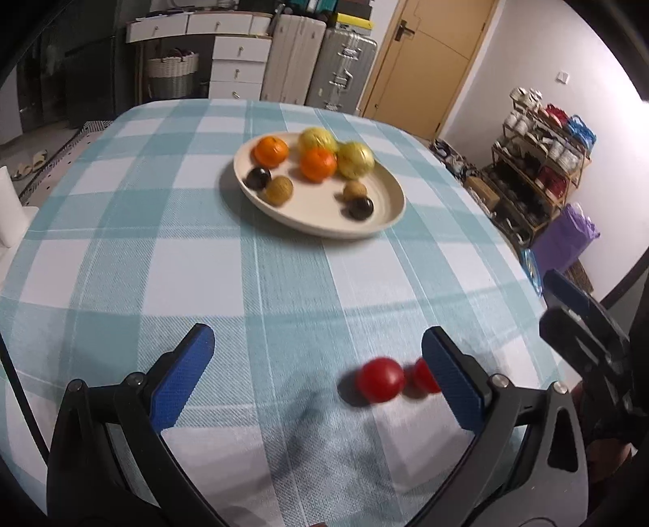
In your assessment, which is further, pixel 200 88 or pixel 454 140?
pixel 454 140

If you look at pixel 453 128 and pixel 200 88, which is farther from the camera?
pixel 453 128

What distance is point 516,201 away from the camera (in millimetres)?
1454

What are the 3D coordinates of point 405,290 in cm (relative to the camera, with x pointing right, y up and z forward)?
(9.5, -3.9, 25.8)

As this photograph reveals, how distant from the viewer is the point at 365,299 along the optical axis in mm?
235

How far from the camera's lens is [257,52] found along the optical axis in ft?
4.300

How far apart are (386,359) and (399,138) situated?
622 millimetres

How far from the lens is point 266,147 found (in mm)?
309

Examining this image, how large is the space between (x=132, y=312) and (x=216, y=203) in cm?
15.6

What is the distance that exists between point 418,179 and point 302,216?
0.303 meters

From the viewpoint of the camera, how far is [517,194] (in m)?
1.477

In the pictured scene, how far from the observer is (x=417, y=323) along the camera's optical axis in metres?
0.232

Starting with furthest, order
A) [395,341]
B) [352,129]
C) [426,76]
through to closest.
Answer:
[426,76], [352,129], [395,341]

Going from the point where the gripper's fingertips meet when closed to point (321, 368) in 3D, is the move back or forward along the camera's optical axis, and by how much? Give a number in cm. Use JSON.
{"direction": "forward", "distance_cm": 4.8}

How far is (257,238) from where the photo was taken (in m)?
0.249

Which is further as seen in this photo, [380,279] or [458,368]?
[380,279]

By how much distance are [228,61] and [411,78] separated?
182.0cm

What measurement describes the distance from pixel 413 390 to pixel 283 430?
114 mm

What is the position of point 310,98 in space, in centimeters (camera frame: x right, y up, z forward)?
(-6.1, 120.2, 165.5)

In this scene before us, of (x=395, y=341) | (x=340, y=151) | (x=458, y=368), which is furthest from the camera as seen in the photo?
(x=340, y=151)

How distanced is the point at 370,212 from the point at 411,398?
0.698ft

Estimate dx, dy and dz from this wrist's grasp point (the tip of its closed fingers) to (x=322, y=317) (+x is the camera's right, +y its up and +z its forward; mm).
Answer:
(4, -20, 80)

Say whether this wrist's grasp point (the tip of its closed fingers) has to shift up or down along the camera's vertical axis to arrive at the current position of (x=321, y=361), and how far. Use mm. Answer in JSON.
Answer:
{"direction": "down", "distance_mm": 50}

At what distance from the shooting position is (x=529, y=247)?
137.1cm

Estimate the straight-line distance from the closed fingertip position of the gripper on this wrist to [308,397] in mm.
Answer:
77

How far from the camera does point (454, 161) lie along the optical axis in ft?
6.731

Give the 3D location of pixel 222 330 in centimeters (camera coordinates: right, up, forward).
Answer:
(-7.5, -6.0, 17.8)
